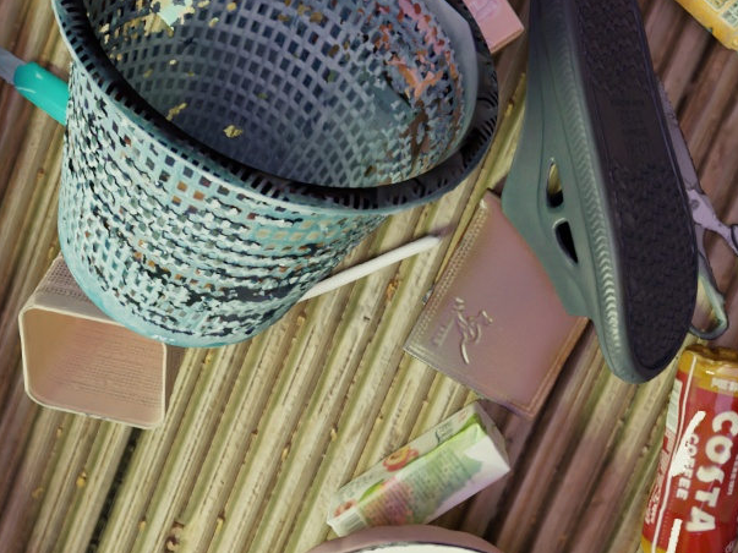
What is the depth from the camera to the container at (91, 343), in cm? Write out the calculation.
Edge pixels: (20, 309), (164, 420)
Actual size across the line of sight ≈ 11.5 cm
Apparent size = √((164 - 20)² + (420 - 309)²) = 182 px
Focal length ≈ 1120 px
Depth = focal length · actual size / apparent size = 1120 · 11.5 / 182 = 70.8 cm
